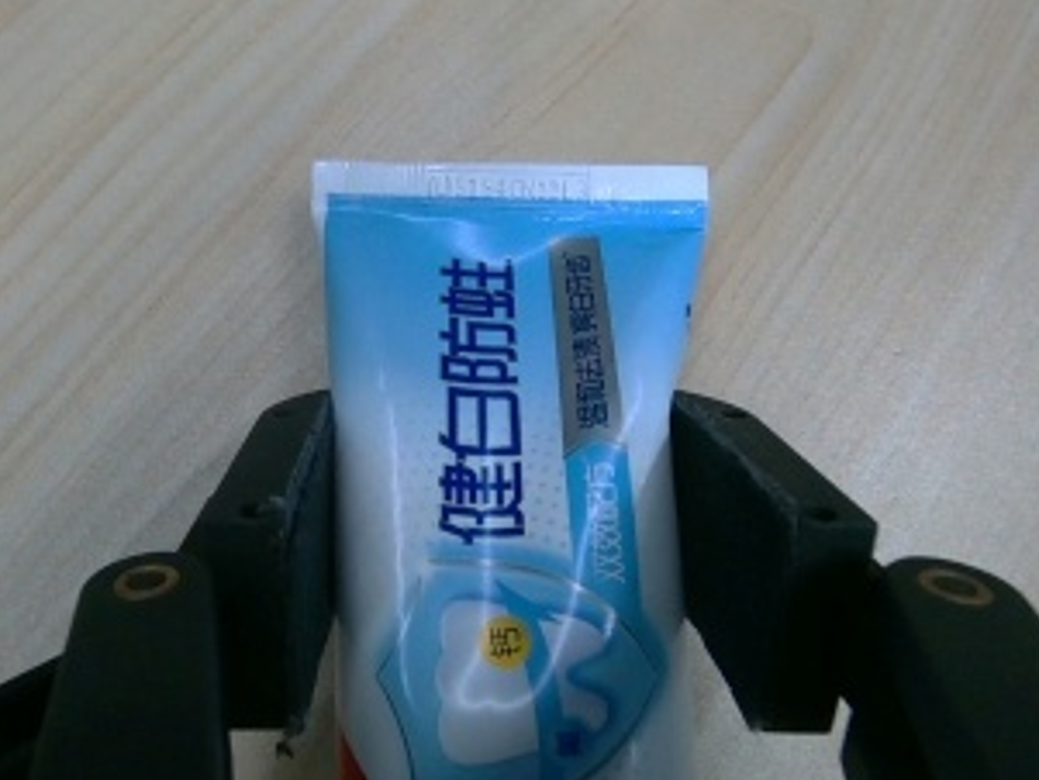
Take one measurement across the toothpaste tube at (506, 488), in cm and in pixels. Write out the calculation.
True size ≈ 3.8 cm
Edge pixels: (340, 488), (671, 488)
Size in the image = 671 − 340 = 331 px
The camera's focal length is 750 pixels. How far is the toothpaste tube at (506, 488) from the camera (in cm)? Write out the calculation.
Depth = focal length × true size / size in the image = 750 × 3.8 / 331 = 8.6 cm
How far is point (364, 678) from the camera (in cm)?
7.9
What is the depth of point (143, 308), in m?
0.119
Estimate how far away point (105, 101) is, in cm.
12.8
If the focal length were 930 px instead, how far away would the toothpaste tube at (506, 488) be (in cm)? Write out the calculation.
Depth = focal length × true size / size in the image = 930 × 3.8 / 331 = 10.7 cm
